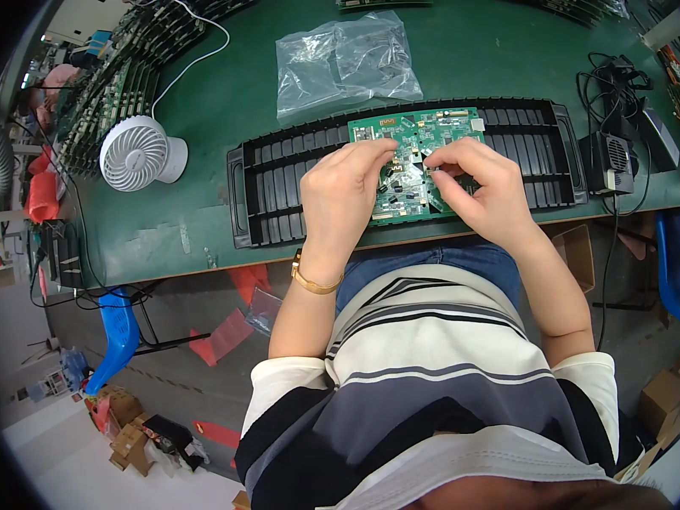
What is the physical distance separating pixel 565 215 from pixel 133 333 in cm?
144.2

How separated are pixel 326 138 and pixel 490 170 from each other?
203mm

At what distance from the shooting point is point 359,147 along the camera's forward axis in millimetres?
202

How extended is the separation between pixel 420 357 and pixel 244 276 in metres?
1.078

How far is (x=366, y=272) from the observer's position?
0.447 m

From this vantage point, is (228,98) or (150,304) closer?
(228,98)

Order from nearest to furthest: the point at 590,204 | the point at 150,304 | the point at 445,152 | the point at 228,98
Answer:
the point at 445,152, the point at 590,204, the point at 228,98, the point at 150,304

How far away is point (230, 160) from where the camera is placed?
0.318 metres

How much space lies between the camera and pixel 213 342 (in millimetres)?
1331

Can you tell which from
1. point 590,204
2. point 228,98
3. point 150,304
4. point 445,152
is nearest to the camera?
point 445,152

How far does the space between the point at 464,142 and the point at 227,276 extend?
49.53 inches

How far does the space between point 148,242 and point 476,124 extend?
55.4cm

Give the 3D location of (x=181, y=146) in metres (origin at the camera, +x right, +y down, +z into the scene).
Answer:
(-0.260, -0.171, 0.339)

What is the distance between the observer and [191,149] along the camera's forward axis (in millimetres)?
355

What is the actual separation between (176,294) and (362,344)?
4.883 feet

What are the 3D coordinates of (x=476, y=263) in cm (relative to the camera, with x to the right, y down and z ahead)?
(22.9, 1.4, 39.7)

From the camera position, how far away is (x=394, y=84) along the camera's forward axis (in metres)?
0.264

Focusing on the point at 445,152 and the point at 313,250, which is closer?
the point at 445,152

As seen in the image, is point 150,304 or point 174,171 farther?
point 150,304

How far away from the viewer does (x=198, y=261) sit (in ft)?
1.218

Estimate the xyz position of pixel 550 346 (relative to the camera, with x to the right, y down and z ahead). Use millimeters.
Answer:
(267, 121, 240)

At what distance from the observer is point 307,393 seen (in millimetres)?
234

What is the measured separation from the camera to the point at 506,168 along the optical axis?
165mm
